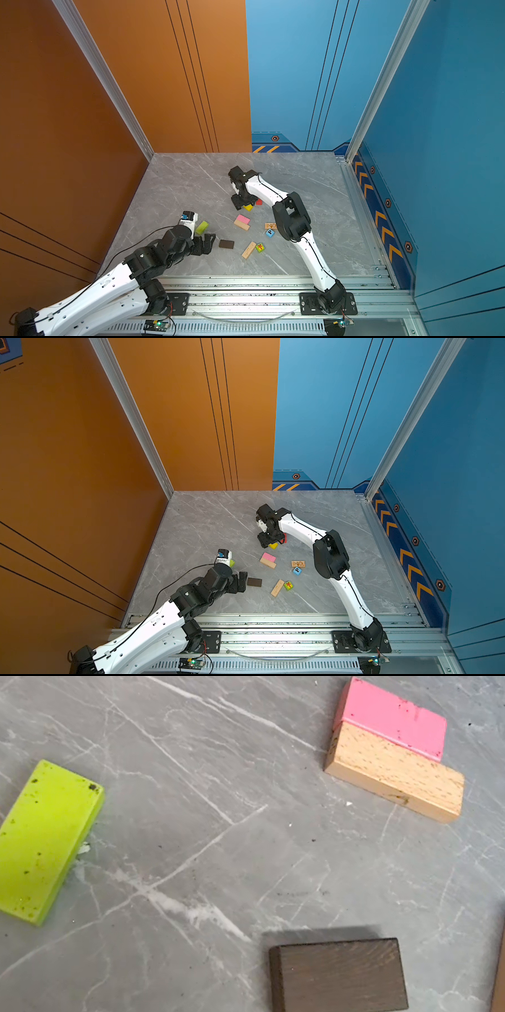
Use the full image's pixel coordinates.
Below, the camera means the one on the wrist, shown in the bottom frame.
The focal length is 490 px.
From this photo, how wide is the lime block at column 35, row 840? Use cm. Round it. roughly 3 cm
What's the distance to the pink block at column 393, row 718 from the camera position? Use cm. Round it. roughly 27 cm
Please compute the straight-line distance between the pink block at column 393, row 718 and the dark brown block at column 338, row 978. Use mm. roughly 135 mm
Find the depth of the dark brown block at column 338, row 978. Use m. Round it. roughly 0.22 m
